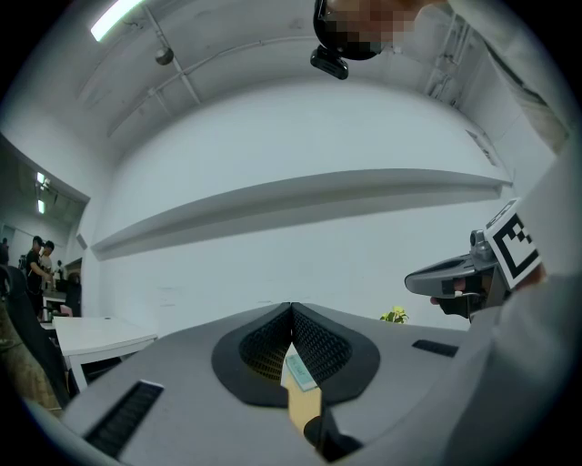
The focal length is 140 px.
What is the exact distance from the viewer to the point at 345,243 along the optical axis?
62.1 cm

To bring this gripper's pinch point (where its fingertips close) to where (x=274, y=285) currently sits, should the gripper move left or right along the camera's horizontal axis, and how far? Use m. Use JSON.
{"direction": "left", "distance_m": 0.084}

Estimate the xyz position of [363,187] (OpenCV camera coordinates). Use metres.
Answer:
(0.396, -0.258, 0.678)

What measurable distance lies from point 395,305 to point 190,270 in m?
1.072

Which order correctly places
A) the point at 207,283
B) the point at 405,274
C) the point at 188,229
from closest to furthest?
the point at 405,274 → the point at 207,283 → the point at 188,229

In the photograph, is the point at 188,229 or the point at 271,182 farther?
the point at 188,229

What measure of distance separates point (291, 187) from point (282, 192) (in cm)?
5.3

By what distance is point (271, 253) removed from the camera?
2.112 ft

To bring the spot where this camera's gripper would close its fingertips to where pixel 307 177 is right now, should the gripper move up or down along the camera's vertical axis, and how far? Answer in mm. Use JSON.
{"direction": "up", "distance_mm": 300}

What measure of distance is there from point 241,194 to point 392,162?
0.771 meters

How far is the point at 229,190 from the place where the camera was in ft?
1.911

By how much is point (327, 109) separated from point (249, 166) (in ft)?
2.327

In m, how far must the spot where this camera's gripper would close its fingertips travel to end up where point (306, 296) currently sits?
0.516

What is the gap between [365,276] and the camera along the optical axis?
0.568 metres

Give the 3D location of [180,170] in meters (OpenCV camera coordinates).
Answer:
(-0.713, -0.411, 0.699)

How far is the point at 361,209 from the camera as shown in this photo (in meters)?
0.660

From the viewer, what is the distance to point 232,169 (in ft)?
2.058

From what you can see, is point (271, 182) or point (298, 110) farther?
point (298, 110)

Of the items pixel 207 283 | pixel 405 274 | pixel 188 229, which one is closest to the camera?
pixel 405 274

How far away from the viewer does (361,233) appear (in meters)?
0.626

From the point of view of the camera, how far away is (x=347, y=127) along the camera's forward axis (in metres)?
0.657

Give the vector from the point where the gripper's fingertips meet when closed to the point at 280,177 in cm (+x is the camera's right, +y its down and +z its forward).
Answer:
(-5.3, -29.9, 46.3)

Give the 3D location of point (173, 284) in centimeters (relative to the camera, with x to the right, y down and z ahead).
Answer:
(-70.3, 30.1, 64.5)

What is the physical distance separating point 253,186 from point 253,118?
2.083 feet

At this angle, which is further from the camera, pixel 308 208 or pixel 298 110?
pixel 298 110

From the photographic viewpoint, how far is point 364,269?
57.6 centimetres

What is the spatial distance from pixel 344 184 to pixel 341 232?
0.246 metres
